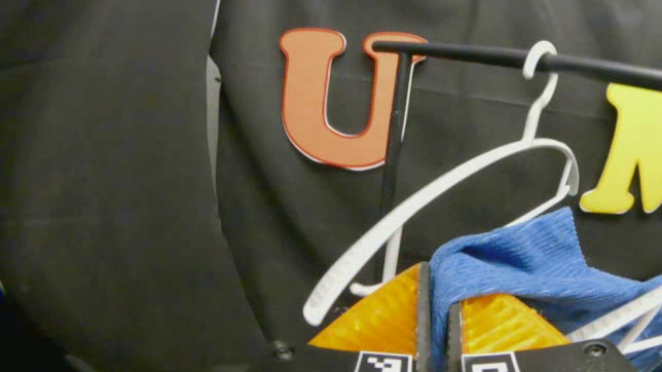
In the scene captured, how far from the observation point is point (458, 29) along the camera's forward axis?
1.447 ft

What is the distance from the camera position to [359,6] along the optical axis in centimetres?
49.7

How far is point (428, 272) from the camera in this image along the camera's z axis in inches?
5.19

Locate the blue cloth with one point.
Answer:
(526, 270)

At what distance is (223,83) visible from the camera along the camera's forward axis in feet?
2.18

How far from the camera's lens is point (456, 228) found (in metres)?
0.54

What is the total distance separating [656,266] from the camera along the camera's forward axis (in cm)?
38.1

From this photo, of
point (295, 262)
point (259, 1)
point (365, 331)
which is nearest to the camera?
point (365, 331)

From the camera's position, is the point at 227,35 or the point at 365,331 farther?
the point at 227,35

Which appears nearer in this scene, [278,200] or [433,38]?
[433,38]

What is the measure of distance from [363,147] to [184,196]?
41.2 cm

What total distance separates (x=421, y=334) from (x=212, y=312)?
84.7 cm

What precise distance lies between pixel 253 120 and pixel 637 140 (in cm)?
71.5

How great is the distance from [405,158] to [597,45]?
393 millimetres

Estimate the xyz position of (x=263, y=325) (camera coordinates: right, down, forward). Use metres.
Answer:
(-0.251, 0.504, 0.960)

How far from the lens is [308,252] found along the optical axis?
0.74 metres

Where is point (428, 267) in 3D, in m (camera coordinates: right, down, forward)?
(0.039, 0.042, 0.136)

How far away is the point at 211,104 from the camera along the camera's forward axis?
69.6 centimetres
